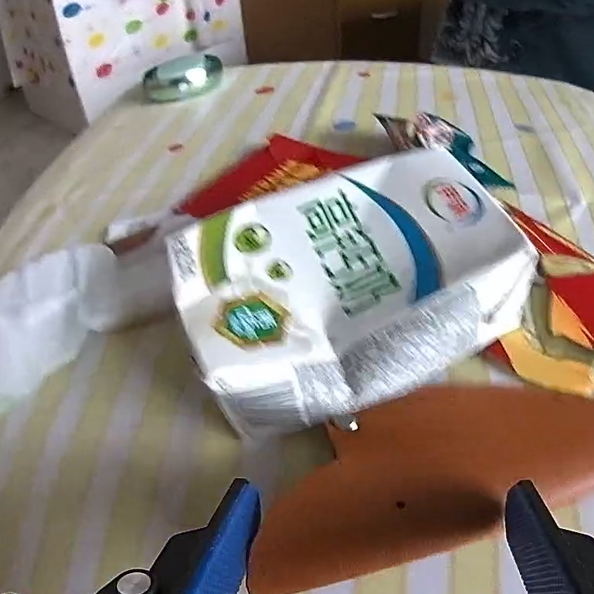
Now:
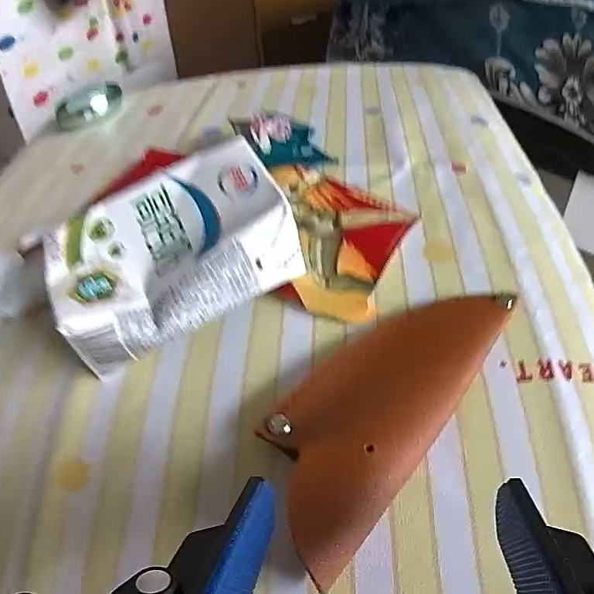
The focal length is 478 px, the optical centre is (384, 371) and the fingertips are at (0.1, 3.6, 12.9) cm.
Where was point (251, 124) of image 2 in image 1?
[412, 125]
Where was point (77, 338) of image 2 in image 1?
[234, 396]
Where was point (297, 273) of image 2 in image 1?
[508, 329]
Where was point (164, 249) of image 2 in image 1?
[353, 279]
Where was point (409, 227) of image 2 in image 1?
out of view
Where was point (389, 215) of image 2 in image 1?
[590, 264]
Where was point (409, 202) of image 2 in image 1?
out of view
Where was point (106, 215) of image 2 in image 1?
[258, 219]
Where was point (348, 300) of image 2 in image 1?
[567, 369]
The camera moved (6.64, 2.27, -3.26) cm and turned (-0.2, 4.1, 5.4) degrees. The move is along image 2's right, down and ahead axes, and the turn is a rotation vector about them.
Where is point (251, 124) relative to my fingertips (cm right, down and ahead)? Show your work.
Match in image 1: (412, 125)
Lens distortion: too large to triangulate
Estimated depth: about 25.2 cm
Right of the camera: about -8.0 cm
Down from the camera: about -14.9 cm
Offset = (right, down, depth) - fingertips = (-8.0, -14.9, 25.2) - (0.1, 3.6, 12.9) = (-8.1, -18.5, 12.3) cm
Is that point where the fingertips would close? no
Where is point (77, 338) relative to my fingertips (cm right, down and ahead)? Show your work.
Match in image 1: (234, 396)
Lens distortion: too large to triangulate
Estimated depth: about 15.0 cm
Right of the camera: about -11.3 cm
Down from the camera: about -1.2 cm
Offset = (right, down, depth) - fingertips = (-11.3, -1.2, 15.0) - (0.1, 3.6, 12.9) = (-11.4, -4.8, 2.1) cm
Is that point where the fingertips would close? no
